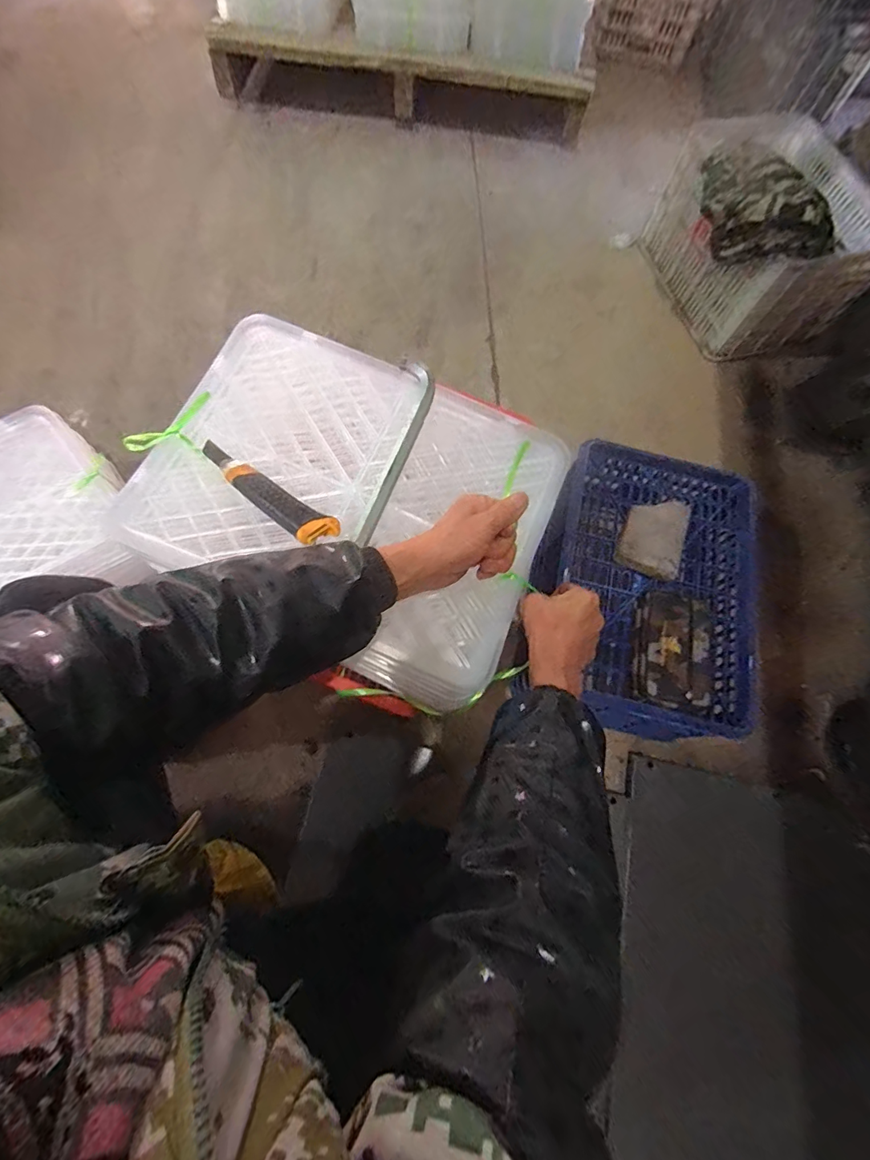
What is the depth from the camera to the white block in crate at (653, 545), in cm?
74.6
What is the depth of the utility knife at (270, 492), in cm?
46.8
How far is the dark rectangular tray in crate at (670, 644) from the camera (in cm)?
67.4
